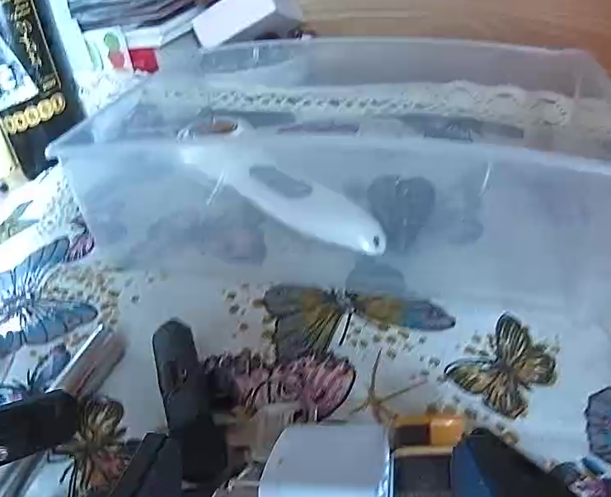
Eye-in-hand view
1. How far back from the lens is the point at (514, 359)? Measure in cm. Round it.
18 cm
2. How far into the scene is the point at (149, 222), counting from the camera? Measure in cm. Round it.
22 cm
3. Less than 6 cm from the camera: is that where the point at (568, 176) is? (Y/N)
N
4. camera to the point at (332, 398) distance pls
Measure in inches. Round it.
7 in
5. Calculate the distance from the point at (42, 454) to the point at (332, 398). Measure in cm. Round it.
11 cm
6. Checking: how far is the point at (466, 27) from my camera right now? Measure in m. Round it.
0.39 m
